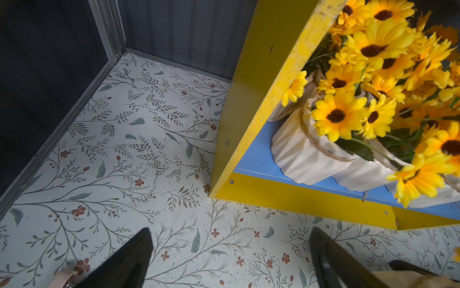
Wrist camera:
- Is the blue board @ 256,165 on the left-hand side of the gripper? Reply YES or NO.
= NO
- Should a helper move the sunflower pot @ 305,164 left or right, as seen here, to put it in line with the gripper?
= left
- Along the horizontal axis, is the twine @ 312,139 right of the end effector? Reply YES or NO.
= YES
